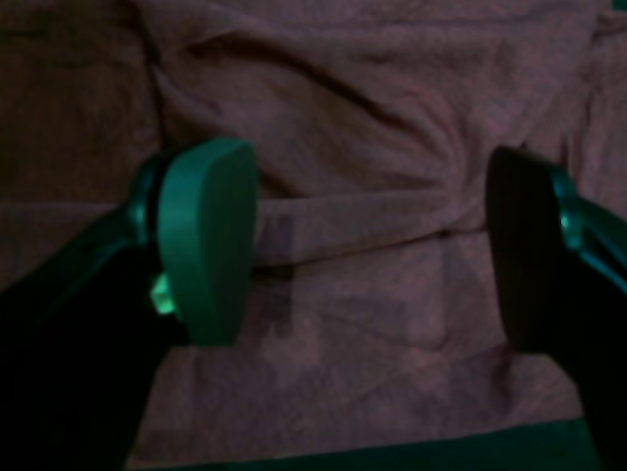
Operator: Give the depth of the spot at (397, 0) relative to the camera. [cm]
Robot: Somewhere near 18.1cm.
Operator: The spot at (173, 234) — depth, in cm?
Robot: 7.7cm from the camera.
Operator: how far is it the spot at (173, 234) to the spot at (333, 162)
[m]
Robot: roughly 0.122m
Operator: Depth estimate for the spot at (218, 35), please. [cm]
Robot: The spot at (218, 35) sits about 18.0cm away.
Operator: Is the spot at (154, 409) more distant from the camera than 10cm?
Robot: Yep
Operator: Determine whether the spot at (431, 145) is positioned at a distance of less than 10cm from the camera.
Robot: Nope
